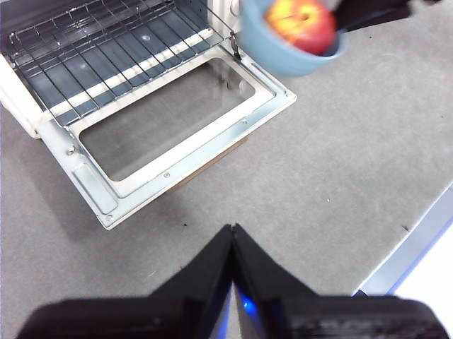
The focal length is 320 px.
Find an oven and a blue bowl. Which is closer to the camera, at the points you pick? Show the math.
Oven: at (137, 90), depth: about 44.1 cm
Blue bowl: at (280, 58), depth: about 33.9 cm
Compare the depths: 33.9 < 44.1
Closer: blue bowl
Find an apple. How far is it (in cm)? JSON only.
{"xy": [304, 22], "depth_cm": 32.9}
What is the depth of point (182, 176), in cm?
37.4
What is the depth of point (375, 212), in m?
0.413
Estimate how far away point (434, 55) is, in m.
0.553
